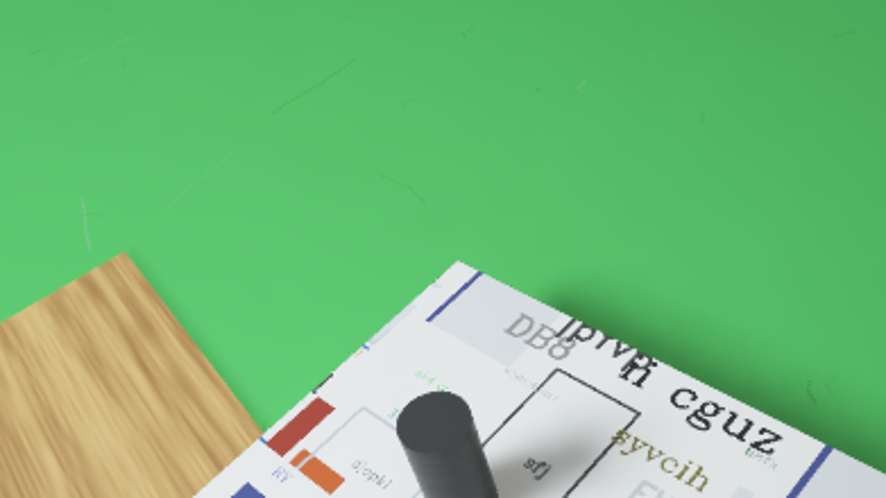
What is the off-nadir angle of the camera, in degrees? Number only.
49
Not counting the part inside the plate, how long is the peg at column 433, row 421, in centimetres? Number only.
2.9
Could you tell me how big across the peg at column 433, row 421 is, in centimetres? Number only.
1.5
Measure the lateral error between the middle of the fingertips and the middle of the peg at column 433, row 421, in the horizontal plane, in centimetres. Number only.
5.9
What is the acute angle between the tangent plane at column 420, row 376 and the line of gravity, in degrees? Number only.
90
